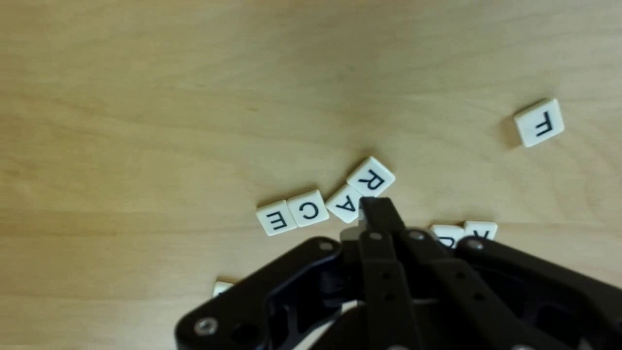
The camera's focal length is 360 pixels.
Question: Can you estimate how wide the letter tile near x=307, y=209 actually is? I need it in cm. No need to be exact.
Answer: Probably around 2 centimetres.

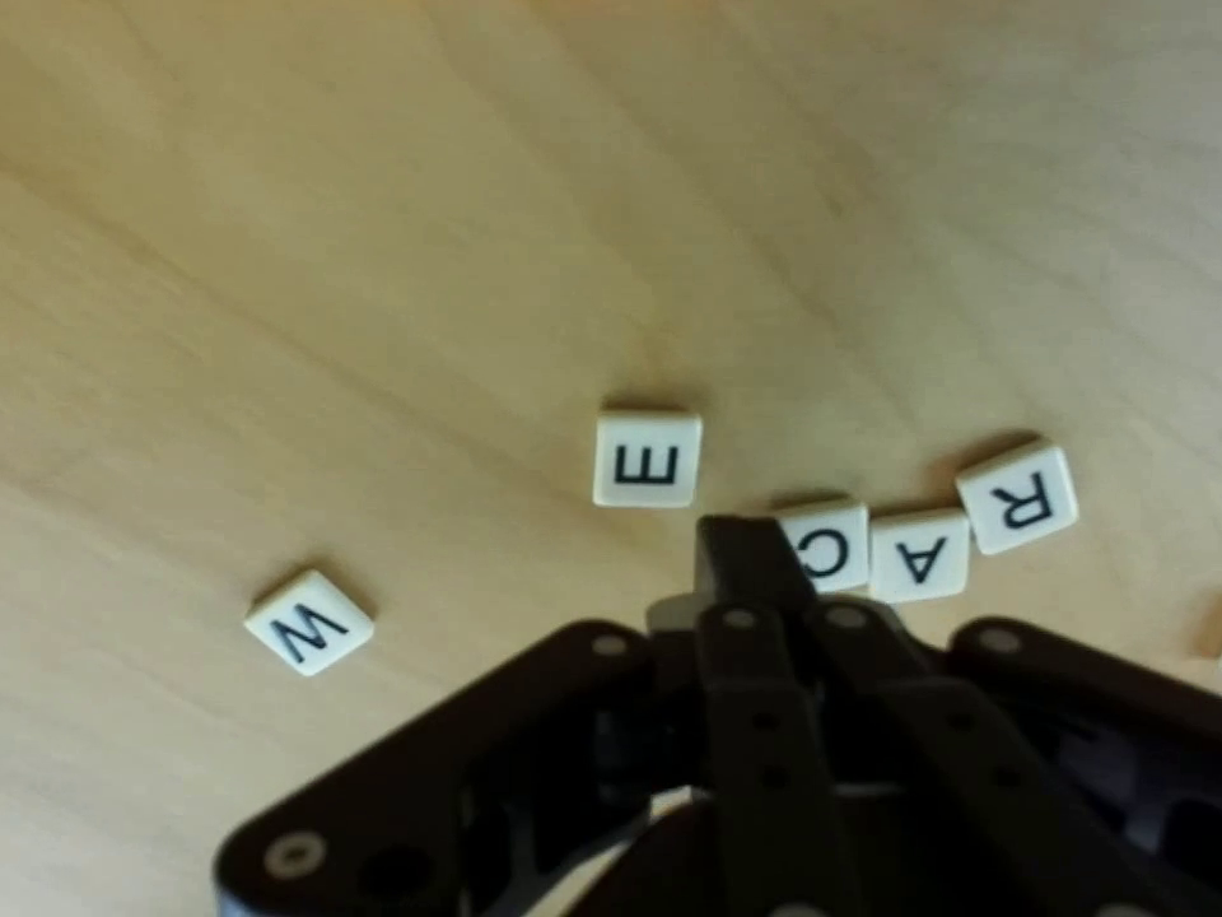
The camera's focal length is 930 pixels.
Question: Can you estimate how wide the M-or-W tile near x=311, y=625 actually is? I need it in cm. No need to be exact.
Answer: Probably around 2 centimetres.

